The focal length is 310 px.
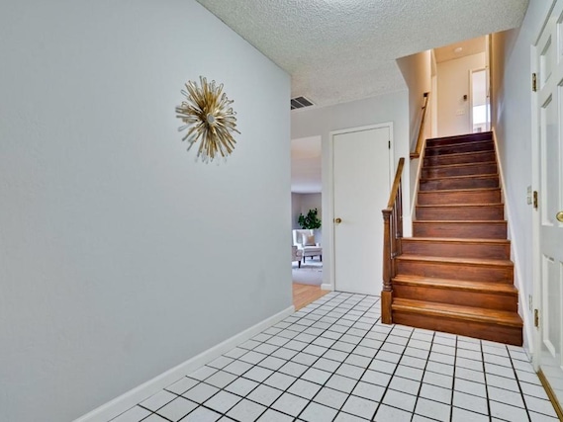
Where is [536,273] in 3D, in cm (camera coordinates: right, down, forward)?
(151, 37, 180)

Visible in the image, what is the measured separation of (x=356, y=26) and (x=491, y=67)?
112 inches

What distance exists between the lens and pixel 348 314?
2.93m

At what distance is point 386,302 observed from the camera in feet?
8.70

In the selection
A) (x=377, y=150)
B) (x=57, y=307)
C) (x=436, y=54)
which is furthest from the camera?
(x=436, y=54)

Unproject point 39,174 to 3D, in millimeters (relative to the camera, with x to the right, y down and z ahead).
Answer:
(-977, -148, 1239)

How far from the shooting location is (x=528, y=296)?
2.02 metres

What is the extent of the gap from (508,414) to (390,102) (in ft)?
10.1

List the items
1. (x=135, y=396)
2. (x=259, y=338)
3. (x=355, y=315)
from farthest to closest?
1. (x=355, y=315)
2. (x=259, y=338)
3. (x=135, y=396)

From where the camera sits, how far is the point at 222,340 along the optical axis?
2.16 metres

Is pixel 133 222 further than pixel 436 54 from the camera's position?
No

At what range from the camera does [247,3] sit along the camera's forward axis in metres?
2.01

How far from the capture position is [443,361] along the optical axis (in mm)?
1966

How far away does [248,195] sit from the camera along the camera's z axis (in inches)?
96.5

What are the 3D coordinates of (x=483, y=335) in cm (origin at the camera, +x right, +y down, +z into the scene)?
(152, 94, 230)

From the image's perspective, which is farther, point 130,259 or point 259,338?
point 259,338

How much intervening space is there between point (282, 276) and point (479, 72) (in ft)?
21.3

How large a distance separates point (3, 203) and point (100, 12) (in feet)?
3.22

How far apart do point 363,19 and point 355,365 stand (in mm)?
2355

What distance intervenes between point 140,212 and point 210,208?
53 cm

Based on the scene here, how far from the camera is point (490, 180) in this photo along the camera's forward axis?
362 cm

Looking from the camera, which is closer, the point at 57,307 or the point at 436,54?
the point at 57,307

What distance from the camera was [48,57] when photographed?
1.27 meters
